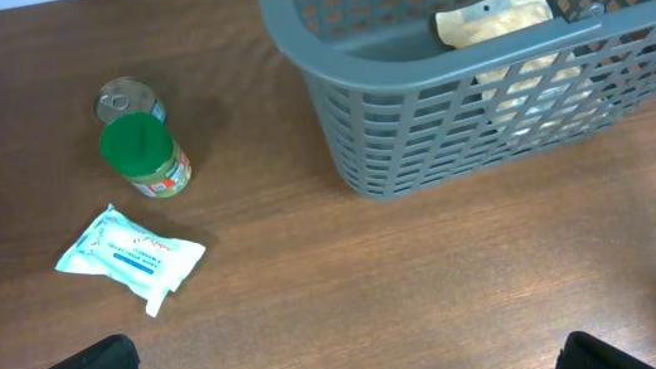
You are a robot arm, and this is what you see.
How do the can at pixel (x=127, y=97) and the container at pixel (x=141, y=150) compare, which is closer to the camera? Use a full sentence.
Between the container at pixel (x=141, y=150) and the can at pixel (x=127, y=97), the nearer to the camera turns out to be the container.
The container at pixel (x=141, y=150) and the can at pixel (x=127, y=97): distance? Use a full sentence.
The distance separating the container at pixel (x=141, y=150) and the can at pixel (x=127, y=97) is roughly 12 cm.
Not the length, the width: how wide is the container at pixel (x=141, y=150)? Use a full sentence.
To fit around the container at pixel (x=141, y=150), the fingers should spread 6 cm.
